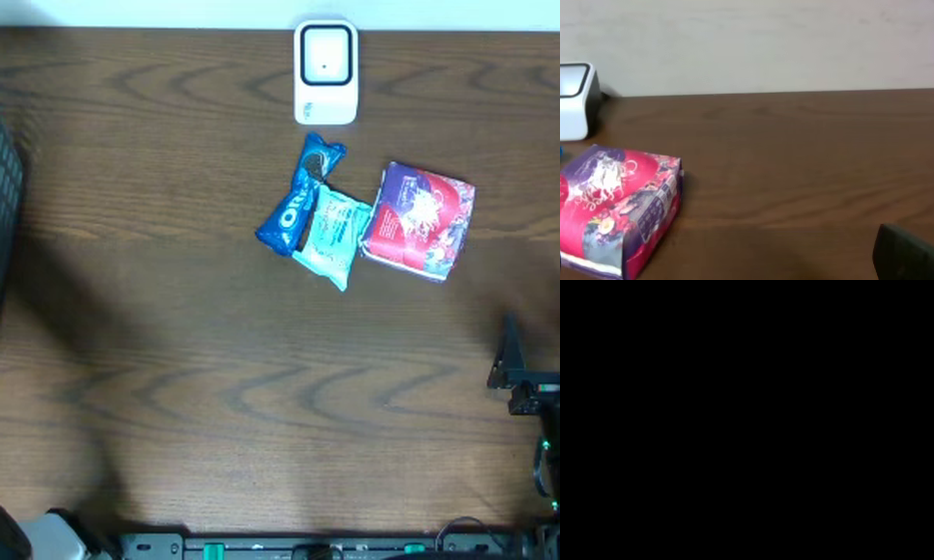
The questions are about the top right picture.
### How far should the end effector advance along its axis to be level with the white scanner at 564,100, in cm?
35.5 centimeters.

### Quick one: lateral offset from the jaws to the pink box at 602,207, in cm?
Just about 9.5 centimeters to the left.

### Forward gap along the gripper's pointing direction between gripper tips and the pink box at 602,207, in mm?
Approximately 152 millimeters.

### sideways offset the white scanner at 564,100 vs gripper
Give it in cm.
It's 21.1 centimeters to the left.

